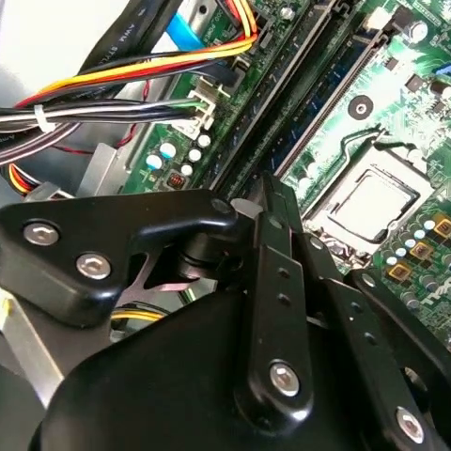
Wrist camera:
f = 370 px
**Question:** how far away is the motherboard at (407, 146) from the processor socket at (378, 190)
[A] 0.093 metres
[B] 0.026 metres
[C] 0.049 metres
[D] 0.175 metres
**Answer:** B

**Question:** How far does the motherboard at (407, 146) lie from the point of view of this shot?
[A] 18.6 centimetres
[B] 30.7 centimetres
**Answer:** A

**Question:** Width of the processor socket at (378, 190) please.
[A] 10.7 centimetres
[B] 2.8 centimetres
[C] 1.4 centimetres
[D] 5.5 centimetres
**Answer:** D

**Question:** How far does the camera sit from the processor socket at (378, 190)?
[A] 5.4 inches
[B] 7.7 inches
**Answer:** B

